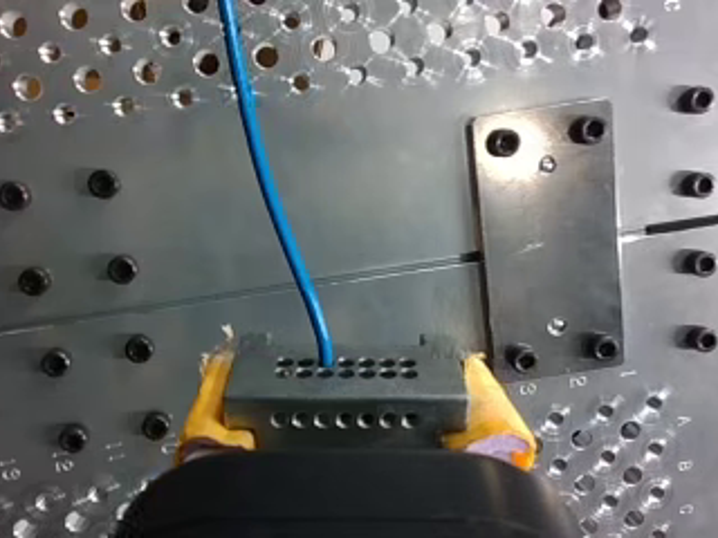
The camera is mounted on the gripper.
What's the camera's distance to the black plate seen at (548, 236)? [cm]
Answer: The camera is 25.1 cm from the black plate seen at (548, 236).
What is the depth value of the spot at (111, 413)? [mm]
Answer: Roughly 249 mm.
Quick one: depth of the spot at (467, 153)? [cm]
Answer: About 24.5 cm.
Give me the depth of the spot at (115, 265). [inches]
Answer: Roughly 9.3 in from the viewpoint.
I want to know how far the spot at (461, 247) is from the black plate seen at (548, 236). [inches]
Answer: Around 1.3 in, point to point.
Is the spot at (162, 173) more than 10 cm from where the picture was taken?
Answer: Yes
